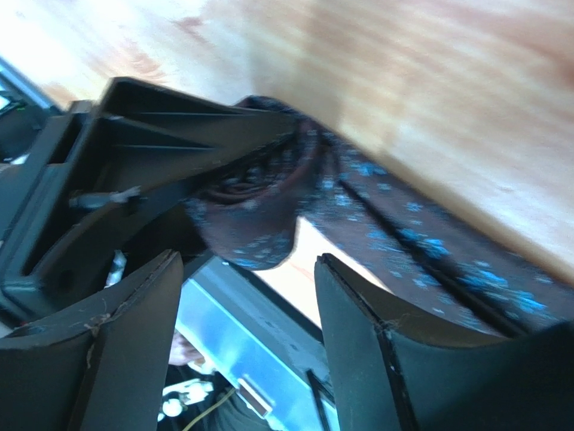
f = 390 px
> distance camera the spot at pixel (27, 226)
115mm or so.
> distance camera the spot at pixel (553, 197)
126mm or so.
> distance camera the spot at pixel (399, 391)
66mm or so.
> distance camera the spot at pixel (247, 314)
413mm or so.
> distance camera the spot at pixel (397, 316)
85mm or so.
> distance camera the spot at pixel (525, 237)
141mm or so.
